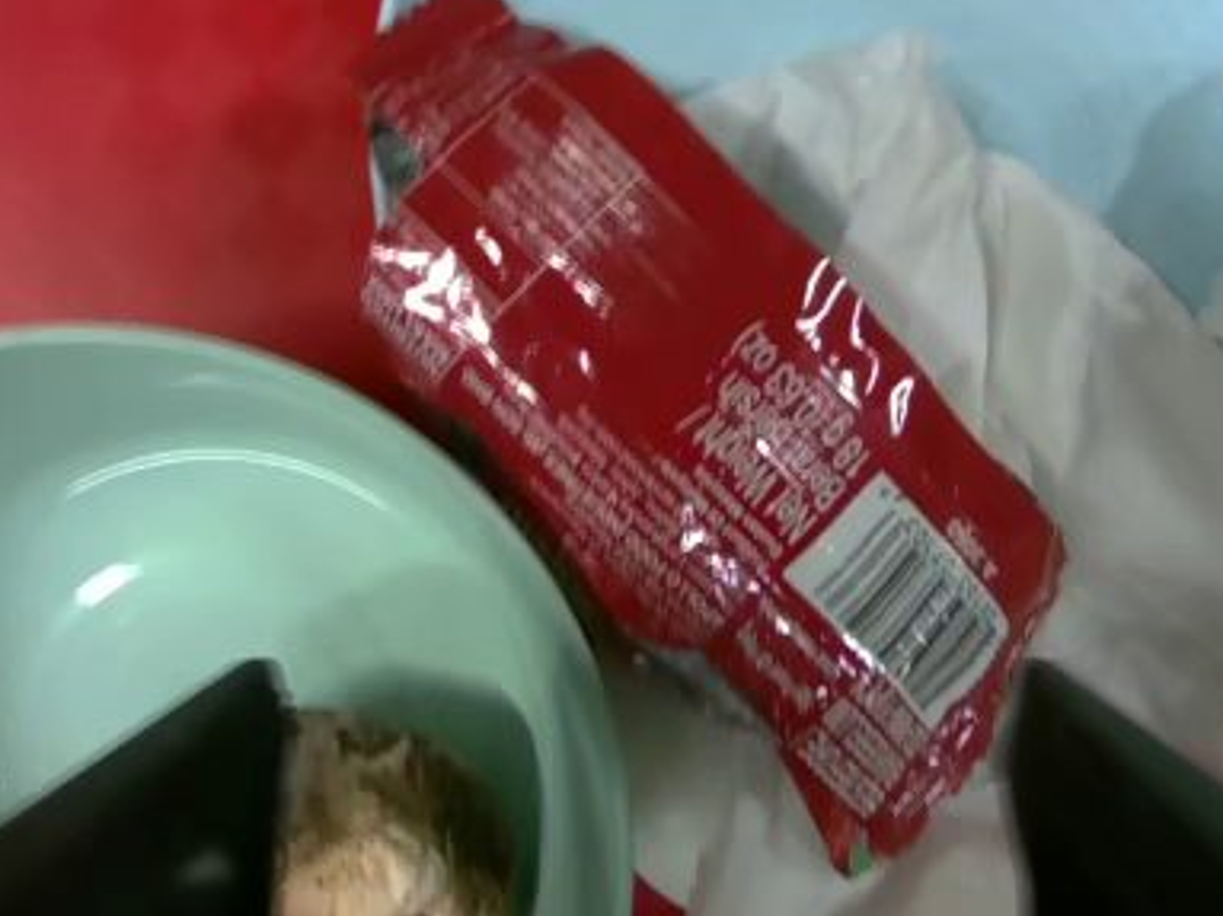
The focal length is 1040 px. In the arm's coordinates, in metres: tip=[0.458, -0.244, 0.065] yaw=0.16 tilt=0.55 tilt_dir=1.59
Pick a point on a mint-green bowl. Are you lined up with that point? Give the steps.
Mint-green bowl: at (39, 518)
Where the gripper would land: (626, 652)
Gap right in the picture ~ -0.080 m
Gap up in the picture ~ 0.013 m
Picture right, in the arm's axes = (cos(yaw), sin(yaw)) = (cos(0.16), sin(0.16)) = (0.987, 0.159)
Picture up, in the arm's axes = (-sin(yaw), cos(yaw)) = (-0.159, 0.987)
Move = gap right * picture right + gap up * picture up = -0.080 * (0.987, 0.159) + 0.013 * (-0.159, 0.987) = (-0.081, 0.000) m
Target = tip + move = (0.458, -0.244) + (-0.081, 0.000) = (0.377, -0.244) m
Length of the move = sqrt((-0.081)**2 + 0.000**2) = 0.081 m
Lined up (within 0.02 m)? 0.081 >= 0.02, so no
